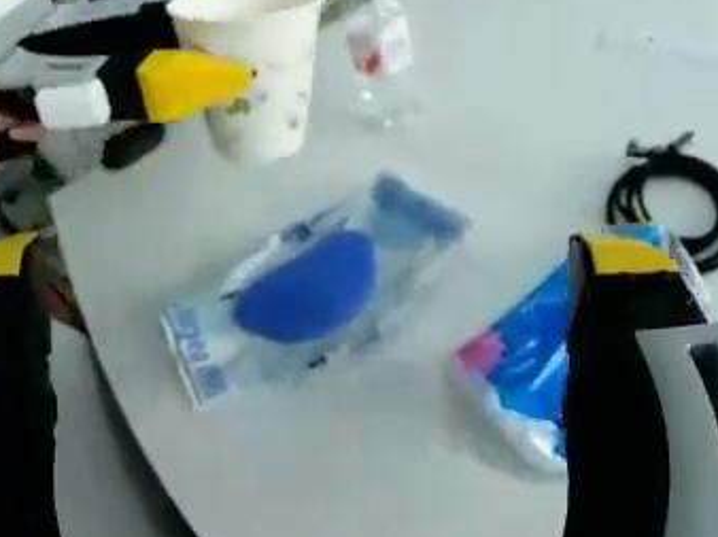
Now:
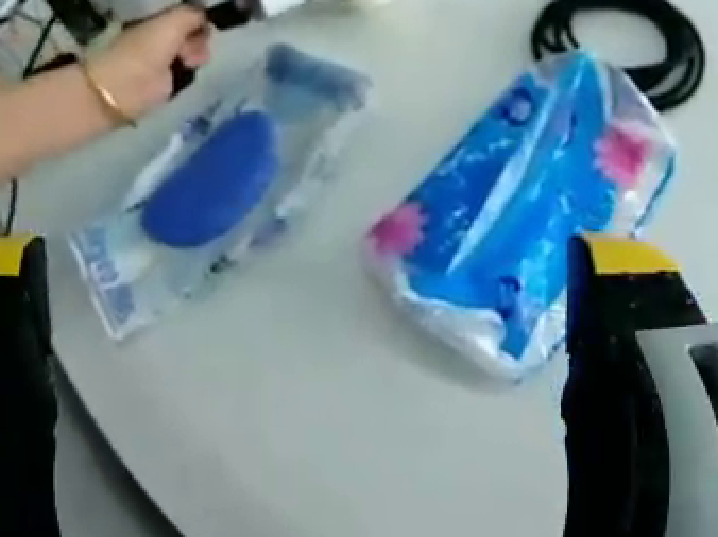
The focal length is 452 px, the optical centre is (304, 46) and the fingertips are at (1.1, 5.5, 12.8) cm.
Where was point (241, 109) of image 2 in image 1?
[343, 225]
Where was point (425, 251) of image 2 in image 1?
[504, 373]
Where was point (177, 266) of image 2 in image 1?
[270, 357]
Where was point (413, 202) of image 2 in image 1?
[495, 331]
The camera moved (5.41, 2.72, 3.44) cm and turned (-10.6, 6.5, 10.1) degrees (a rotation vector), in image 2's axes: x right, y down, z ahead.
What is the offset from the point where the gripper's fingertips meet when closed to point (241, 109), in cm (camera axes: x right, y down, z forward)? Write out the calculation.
Same point in image 1: (343, 225)
Lens distortion: too large to triangulate
Estimated depth ≈ 30.6 cm
Right of the camera = (x - centre x) · depth / focal length = (241 - 304) · 30.6 / 452 = -4.3 cm
Down from the camera = (y - centre y) · depth / focal length = (109 - 46) · 30.6 / 452 = 4.3 cm
From the fingertips = (right, down, depth) - fingertips = (-4.3, 4.3, 30.6) - (1.1, 5.5, 12.8) = (-5.4, -1.2, 17.8) cm
Between the fingers? no
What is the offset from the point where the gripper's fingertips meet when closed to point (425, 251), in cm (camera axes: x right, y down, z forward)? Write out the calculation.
Same point in image 1: (504, 373)
Lens distortion: too large to triangulate
Estimated depth ≈ 16.5 cm
Right of the camera ≈ 4.9 cm
Down from the camera ≈ 8.3 cm
From the fingertips = (right, down, depth) - fingertips = (4.9, 8.3, 16.5) - (1.1, 5.5, 12.8) = (3.8, 2.8, 3.7) cm
Between the fingers? no
